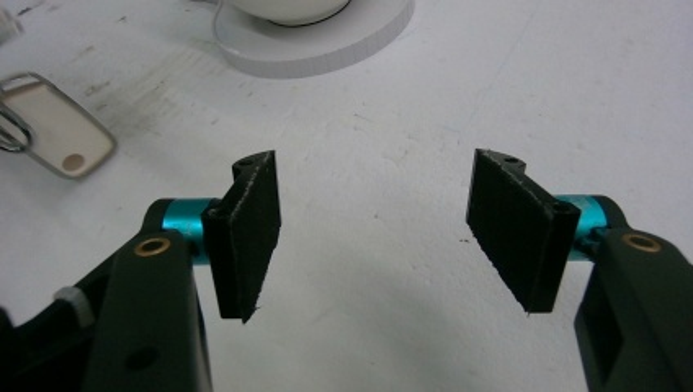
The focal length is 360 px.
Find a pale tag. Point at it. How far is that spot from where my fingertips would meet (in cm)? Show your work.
Where the fingertips would meet: pixel (374, 216), depth ≈ 11.2 cm
Pale tag: pixel (61, 139), depth ≈ 22.2 cm
Forward = object depth − fingertip depth = 22.2 − 11.2 = 11.0 cm
Right of the fingertips ≈ -18.8 cm
Down from the fingertips ≈ -4.2 cm
Total distance = √(forward² + right² + down²) = √(11.0² + (-18.8)² + (-4.2)²) = 22.2 cm
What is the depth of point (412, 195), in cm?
18.3
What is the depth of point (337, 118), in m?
0.225
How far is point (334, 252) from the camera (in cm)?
17.2
